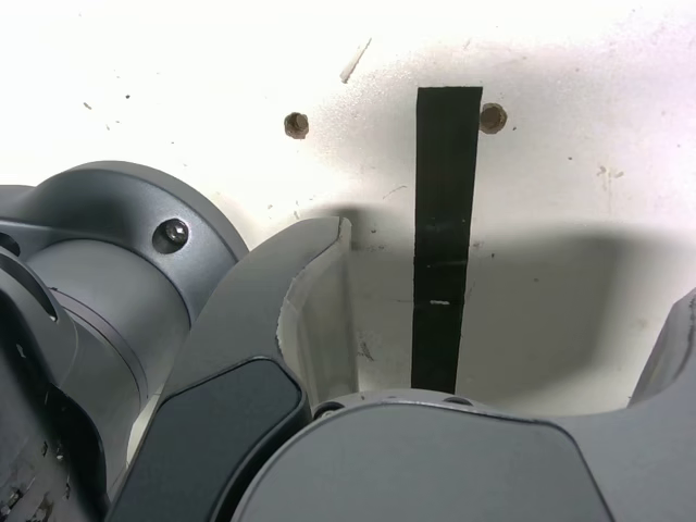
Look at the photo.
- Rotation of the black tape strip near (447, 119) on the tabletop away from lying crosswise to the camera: 87°
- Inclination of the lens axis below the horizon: 60°
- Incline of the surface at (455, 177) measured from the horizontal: 0°
